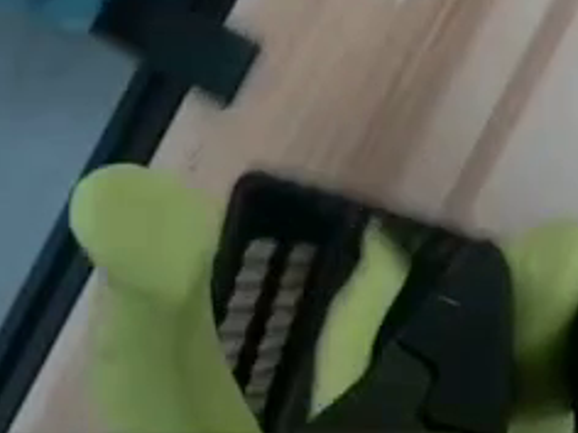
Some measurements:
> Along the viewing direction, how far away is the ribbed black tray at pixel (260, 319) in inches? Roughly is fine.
9
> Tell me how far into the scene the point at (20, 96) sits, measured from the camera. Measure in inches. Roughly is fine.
40
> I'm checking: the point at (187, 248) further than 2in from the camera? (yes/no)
yes
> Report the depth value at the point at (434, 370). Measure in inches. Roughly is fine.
3
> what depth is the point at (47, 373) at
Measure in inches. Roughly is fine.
11
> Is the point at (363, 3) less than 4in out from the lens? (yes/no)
no
